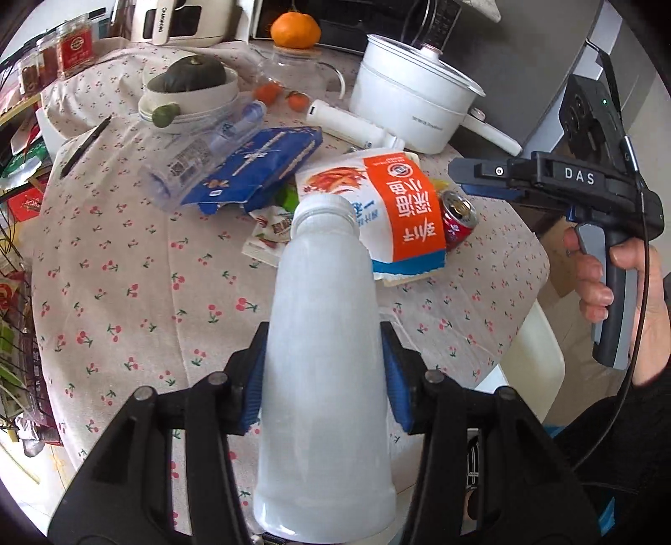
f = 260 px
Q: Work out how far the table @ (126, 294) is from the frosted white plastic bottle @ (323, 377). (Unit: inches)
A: 7.8
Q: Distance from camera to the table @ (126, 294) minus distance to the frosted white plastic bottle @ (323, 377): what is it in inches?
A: 3.8
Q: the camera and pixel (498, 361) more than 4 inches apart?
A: Yes.
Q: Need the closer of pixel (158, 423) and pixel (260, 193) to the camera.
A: pixel (158, 423)
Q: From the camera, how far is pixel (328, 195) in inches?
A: 5.7
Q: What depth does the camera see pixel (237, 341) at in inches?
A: 7.4
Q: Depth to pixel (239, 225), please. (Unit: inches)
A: 9.9
